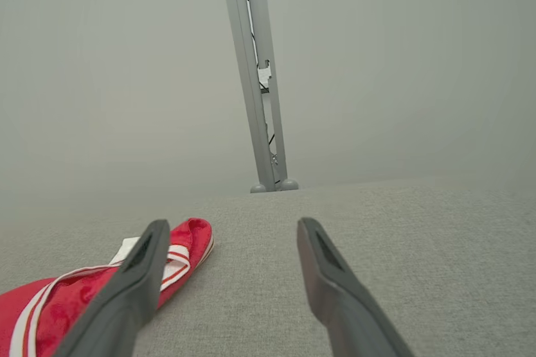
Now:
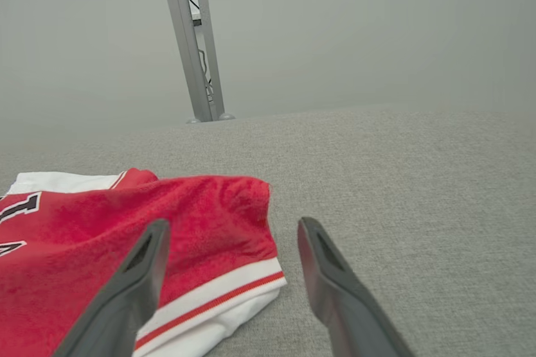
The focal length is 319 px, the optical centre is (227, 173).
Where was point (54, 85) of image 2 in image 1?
[135, 154]
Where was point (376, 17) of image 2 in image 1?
[436, 89]
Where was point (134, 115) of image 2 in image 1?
[203, 181]
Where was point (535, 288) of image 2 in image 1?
out of view
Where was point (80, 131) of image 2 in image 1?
[152, 194]
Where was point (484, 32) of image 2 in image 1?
out of view
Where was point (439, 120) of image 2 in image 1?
[521, 192]
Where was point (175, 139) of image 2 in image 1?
[258, 208]
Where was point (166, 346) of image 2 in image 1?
out of view
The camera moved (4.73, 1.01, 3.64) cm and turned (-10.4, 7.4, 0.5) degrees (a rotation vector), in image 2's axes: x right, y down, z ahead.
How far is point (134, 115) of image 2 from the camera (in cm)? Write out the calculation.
Same point in image 1: (203, 181)
Lens distortion: small
Corrected for the turn = (203, 181) rotated by (10.4, -7.4, -0.5) degrees = (160, 123)
Parallax in x = 160 - 134 = 26 px
Pixels from centre = 160 - 227 = -67 px
Depth = (focal length * move right - pixels from centre * move ahead) / parallax = (319 * 4.73 - (-67) * 3.64) / 26 = (1508.87 - (-243.88)) / 26 = 1752.75 / 26 = 67.4 cm
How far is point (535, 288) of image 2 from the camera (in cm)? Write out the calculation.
Same point in image 1: out of view, so can't triangulate
Depth ~ 16.7 cm
